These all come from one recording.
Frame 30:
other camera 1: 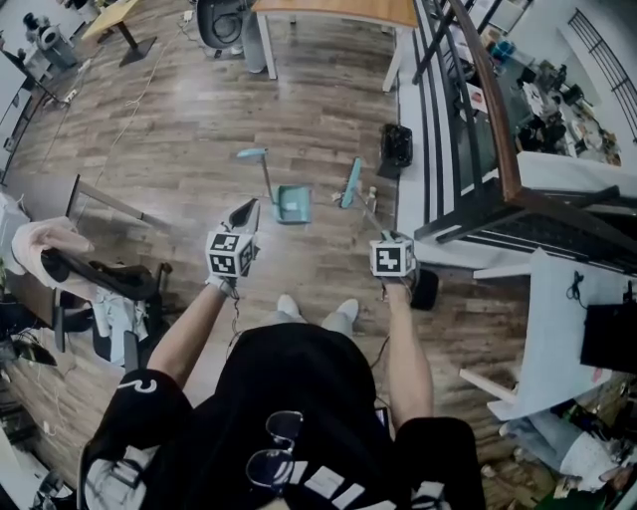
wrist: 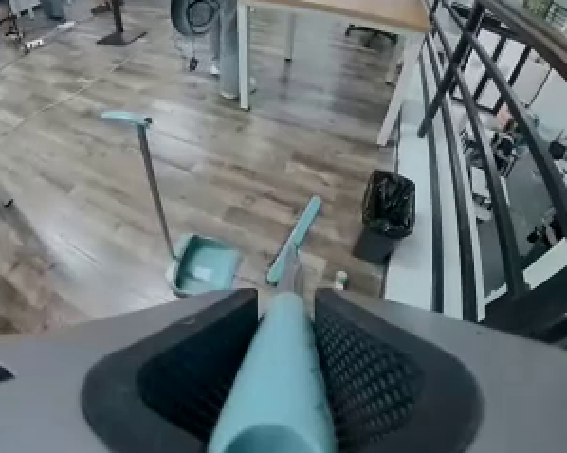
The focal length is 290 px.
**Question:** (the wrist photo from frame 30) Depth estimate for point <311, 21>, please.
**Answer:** About 9.3 ft

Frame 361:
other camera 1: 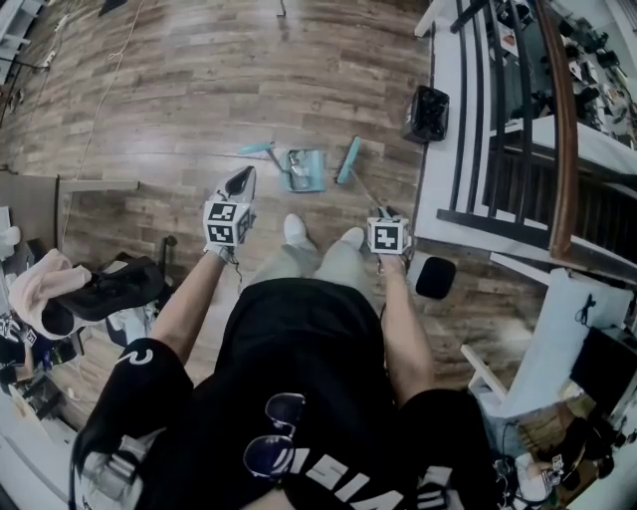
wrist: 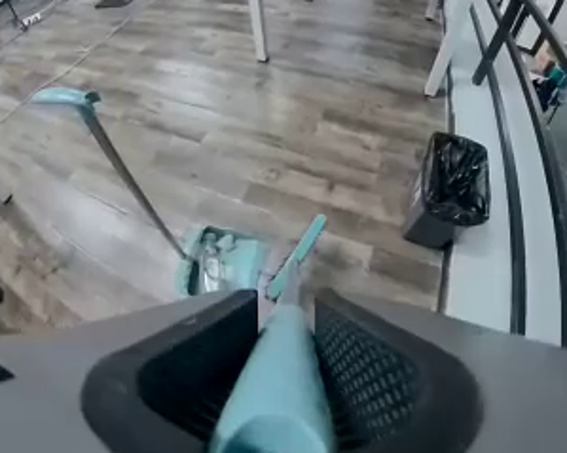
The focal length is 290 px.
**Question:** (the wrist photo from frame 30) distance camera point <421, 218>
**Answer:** About 4.1 ft

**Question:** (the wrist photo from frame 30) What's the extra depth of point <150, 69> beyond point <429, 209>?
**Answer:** About 2.2 ft

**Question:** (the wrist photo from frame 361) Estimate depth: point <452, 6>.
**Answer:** About 4.9 ft

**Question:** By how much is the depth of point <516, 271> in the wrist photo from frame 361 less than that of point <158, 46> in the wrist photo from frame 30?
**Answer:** 5.1 ft

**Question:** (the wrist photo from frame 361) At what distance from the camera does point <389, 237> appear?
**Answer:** About 3.1 ft

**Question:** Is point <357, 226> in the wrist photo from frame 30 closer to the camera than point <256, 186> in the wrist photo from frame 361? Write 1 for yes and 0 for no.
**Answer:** 0

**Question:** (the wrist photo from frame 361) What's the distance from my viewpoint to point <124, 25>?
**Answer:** About 5.4 ft

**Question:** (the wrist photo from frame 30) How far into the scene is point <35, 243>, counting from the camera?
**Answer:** About 3.6 ft

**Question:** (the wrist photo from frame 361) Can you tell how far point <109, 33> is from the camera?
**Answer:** About 5.3 ft

